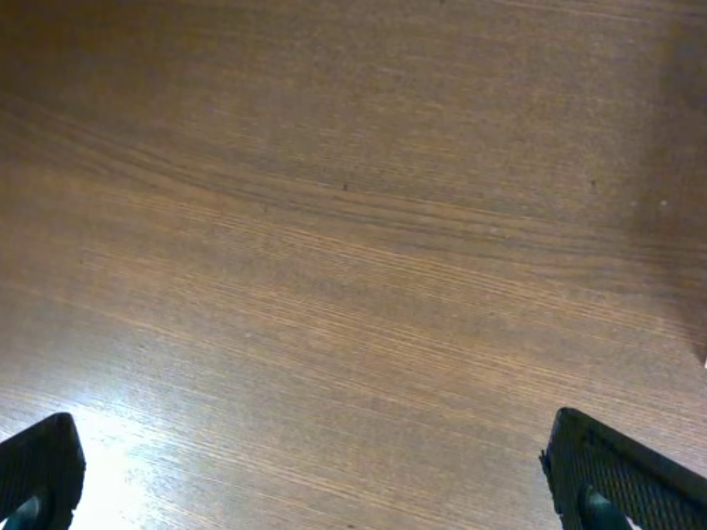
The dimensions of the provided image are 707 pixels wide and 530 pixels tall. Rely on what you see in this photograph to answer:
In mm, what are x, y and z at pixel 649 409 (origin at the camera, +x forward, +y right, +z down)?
(297, 176, 86)

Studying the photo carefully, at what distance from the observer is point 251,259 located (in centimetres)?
33.9

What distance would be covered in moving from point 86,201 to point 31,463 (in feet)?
1.104

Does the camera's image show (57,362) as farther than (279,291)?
Yes

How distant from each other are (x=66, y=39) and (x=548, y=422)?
0.458 metres

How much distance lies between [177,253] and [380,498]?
0.725ft

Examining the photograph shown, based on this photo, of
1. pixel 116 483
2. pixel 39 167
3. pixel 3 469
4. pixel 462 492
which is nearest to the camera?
pixel 3 469

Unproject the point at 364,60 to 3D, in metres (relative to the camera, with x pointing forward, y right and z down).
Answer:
(0.337, 0.007, -0.143)

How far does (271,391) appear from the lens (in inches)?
13.04

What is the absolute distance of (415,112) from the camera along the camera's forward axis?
330mm

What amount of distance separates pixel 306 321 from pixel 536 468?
171 mm

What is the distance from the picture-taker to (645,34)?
1.025ft

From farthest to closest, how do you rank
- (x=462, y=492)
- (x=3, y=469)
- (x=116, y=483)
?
(x=116, y=483) → (x=462, y=492) → (x=3, y=469)

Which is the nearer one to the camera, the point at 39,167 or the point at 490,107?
the point at 490,107

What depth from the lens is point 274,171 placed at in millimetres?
341

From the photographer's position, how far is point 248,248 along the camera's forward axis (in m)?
0.340

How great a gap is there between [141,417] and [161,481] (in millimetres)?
48

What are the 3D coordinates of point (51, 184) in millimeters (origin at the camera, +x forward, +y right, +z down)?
(367, -242, -64)

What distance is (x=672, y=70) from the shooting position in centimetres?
30.9

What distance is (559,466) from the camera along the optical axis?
0.094 meters

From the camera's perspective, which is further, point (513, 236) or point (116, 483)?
point (116, 483)

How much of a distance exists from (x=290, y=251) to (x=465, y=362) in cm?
13.8

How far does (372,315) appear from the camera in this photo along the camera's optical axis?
32.4cm
